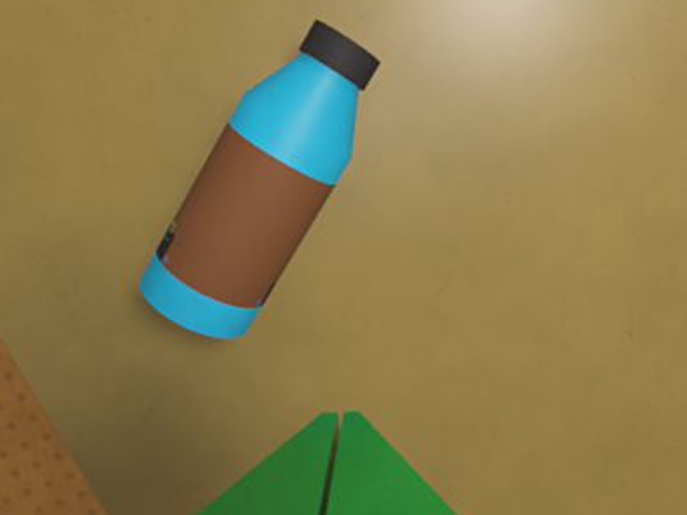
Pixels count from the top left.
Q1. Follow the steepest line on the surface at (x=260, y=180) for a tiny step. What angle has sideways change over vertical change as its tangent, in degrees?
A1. 90 deg

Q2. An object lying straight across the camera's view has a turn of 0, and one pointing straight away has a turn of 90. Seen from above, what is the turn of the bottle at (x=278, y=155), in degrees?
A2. 59 deg

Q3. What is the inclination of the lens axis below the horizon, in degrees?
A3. 76 deg

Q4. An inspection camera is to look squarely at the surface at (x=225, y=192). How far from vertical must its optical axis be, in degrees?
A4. 22 deg

